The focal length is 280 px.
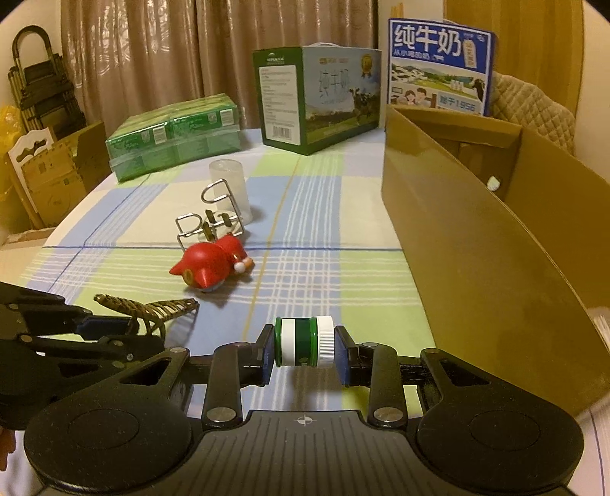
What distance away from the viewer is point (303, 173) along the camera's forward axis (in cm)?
44.0

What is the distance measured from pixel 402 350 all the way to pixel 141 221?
375mm

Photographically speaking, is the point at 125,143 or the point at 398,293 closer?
the point at 398,293

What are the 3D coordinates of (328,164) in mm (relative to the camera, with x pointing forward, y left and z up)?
(463, -38, 168)

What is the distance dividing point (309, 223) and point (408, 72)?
43.4 cm

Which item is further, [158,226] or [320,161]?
[320,161]

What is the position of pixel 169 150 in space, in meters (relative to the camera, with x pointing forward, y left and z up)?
(0.473, 0.261, 0.219)

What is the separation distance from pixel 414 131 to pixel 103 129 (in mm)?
1295

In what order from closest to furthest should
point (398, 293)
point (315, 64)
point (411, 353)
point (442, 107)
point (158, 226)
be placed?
point (411, 353) < point (398, 293) < point (158, 226) < point (315, 64) < point (442, 107)

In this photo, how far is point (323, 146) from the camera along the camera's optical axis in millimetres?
514

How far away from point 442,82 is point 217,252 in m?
0.534

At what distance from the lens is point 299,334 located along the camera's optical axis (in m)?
0.136

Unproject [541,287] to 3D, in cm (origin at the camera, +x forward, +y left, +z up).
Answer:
(8.4, -9.3, -0.9)

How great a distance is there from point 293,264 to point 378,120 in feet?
1.701

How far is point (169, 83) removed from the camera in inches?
47.51

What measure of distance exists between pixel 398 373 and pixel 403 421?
0.022m

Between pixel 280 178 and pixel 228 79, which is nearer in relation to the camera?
pixel 280 178

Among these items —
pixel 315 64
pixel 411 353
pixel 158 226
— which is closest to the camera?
pixel 411 353

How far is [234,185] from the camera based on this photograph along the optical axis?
1.008 ft

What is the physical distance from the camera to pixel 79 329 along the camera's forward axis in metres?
0.147

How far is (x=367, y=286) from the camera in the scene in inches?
10.14

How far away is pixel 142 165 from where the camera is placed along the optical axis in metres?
0.468

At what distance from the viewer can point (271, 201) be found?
377 mm
